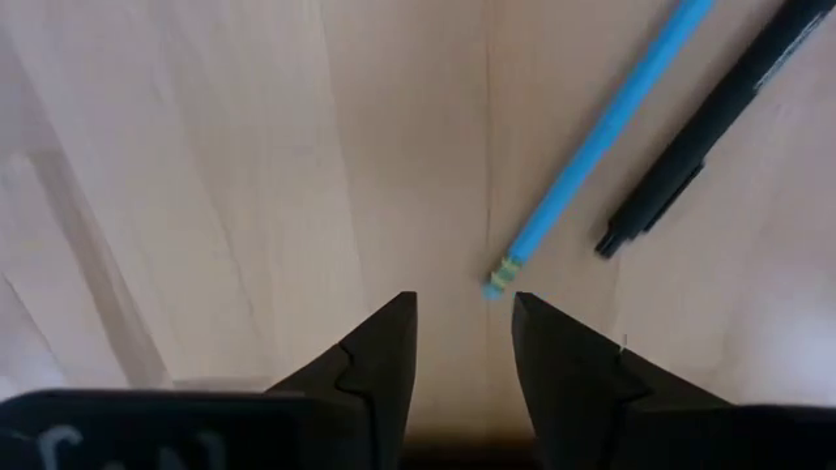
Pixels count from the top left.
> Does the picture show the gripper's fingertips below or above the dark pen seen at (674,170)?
below
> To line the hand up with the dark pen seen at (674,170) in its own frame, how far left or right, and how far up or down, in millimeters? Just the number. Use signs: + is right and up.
71, 30
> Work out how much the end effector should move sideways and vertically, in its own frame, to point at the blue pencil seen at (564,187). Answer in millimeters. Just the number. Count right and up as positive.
38, 23
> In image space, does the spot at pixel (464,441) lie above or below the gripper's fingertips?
below
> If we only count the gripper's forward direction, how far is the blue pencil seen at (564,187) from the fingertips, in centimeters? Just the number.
4.3
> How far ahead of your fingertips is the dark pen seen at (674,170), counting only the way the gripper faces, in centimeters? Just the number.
3.9
